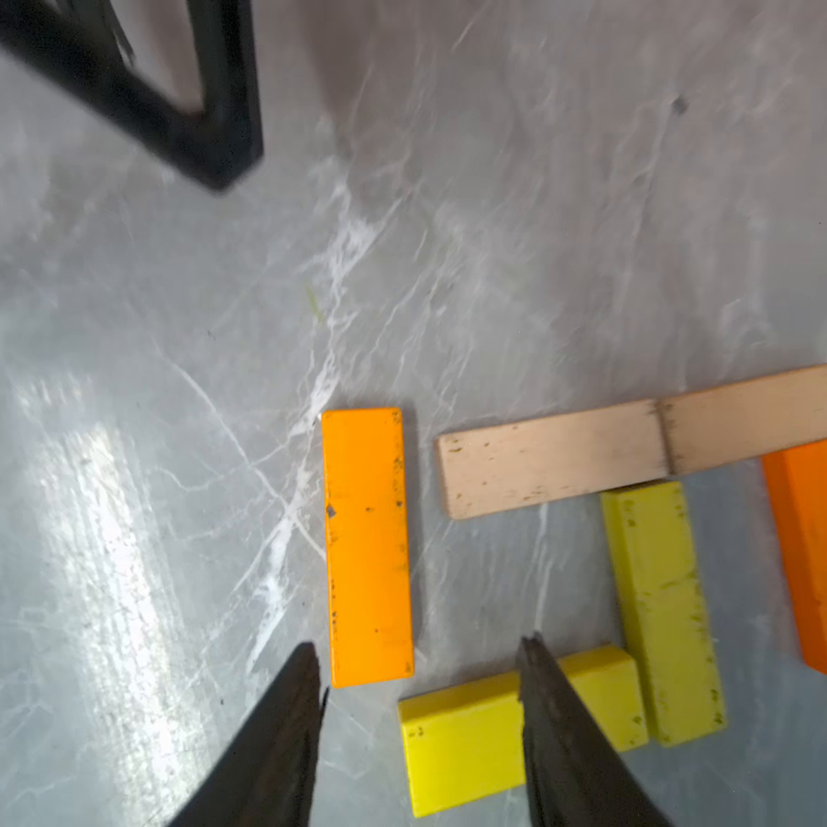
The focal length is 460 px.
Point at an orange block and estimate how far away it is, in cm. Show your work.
Location: (369, 546)
Edge pixels: (326, 549), (408, 545)
Size in pixels = sqrt((408 - 326)**2 + (549 - 545)**2) = 82 px
True size ~ 2.9 cm
Depth = focal length * true size / size in pixels = 460 * 2.9 / 82 = 16.3 cm
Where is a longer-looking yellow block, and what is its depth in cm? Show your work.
Location: (661, 608)
Edge pixels: (621, 622), (705, 606)
Size in pixels = sqrt((705 - 621)**2 + (622 - 606)**2) = 86 px
True size ~ 3.3 cm
Depth = focal length * true size / size in pixels = 460 * 3.3 / 86 = 17.7 cm
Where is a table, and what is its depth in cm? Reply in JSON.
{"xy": [62, 429], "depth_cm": 16.2}
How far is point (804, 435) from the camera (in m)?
0.199
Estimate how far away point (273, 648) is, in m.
0.168
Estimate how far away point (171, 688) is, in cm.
16.1
